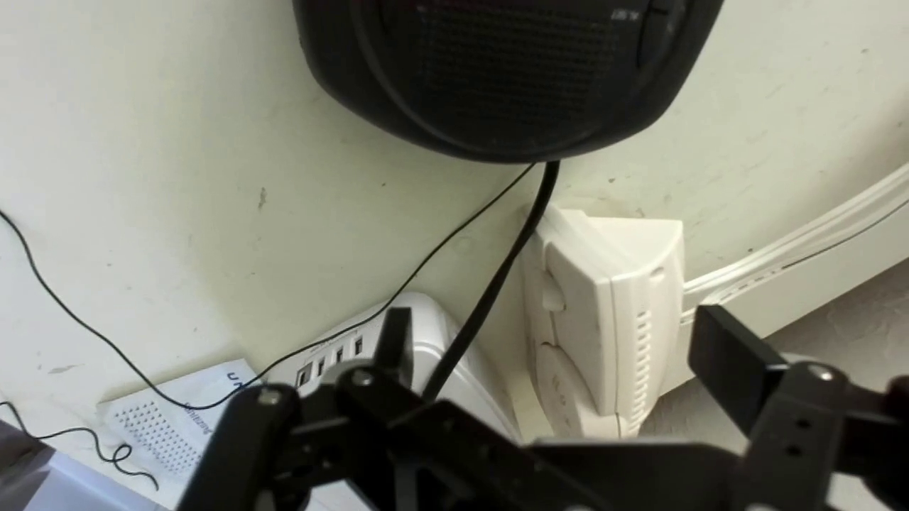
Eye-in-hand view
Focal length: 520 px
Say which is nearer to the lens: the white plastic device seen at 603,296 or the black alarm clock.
The black alarm clock, it seems.
